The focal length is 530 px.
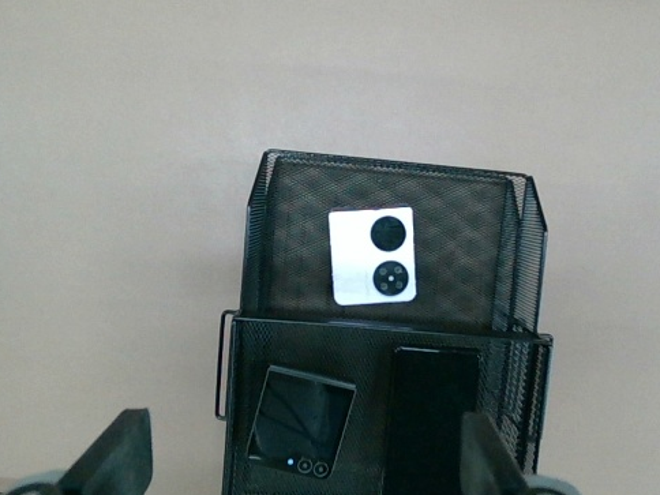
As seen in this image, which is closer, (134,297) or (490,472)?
(490,472)

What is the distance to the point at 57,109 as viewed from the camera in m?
0.541

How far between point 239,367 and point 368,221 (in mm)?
165

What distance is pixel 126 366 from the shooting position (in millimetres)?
566

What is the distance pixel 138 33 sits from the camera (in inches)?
20.99

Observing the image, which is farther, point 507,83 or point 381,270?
point 507,83

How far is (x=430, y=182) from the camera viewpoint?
0.541m

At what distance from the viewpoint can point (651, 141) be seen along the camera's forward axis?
537mm

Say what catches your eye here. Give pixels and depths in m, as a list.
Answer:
- rack (527, 311): 0.452 m
- long black phone (431, 437): 0.457 m
- lilac phone (372, 255): 0.469 m
- folded black phone (300, 420): 0.425 m

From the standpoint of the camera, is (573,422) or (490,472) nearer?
(490,472)

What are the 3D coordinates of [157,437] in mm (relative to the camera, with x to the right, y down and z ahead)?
(-184, 202, 573)

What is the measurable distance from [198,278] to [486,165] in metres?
0.322

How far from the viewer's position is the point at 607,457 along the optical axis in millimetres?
570

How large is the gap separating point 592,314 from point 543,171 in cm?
16.2

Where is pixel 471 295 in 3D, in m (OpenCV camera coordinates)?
(0.149, 0.050, 0.553)

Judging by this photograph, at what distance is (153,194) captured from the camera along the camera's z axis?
54.8cm

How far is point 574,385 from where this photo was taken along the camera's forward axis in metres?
0.563

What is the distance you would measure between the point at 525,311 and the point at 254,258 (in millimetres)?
241
